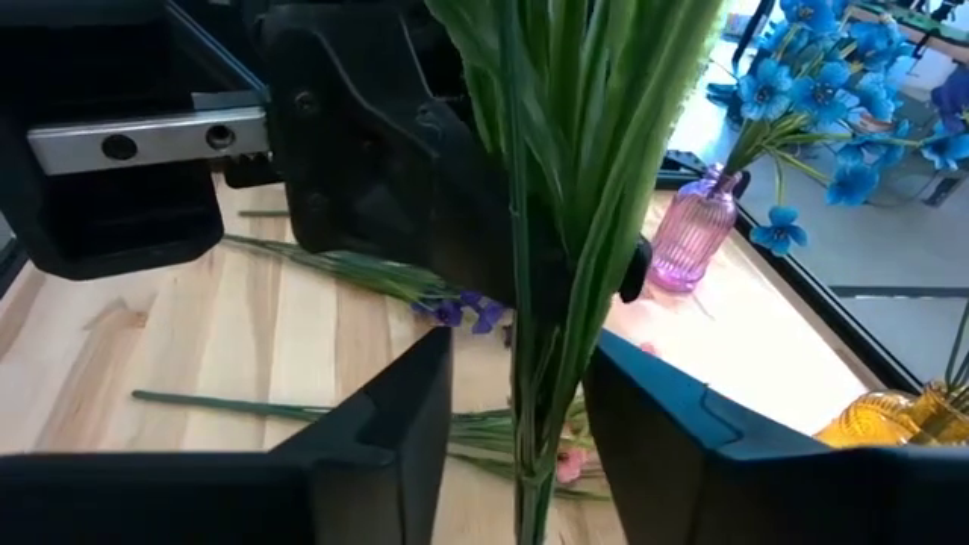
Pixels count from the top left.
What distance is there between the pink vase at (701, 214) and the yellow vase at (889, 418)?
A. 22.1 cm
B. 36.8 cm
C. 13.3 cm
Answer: A.
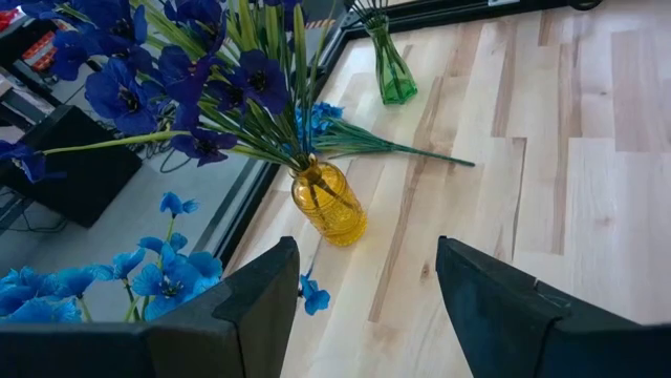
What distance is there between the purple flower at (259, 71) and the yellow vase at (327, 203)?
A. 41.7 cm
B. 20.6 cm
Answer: B.
